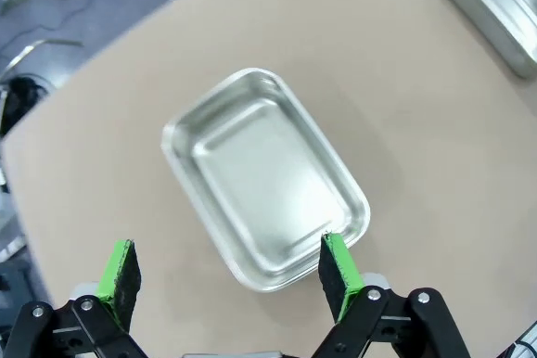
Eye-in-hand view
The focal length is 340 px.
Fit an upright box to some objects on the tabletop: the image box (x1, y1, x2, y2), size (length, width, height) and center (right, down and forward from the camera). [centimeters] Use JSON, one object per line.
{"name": "silver metal tray", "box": [162, 69, 370, 291], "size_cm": [19.5, 13.8, 4.6], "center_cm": [-0.4, 0.0, 32.6]}

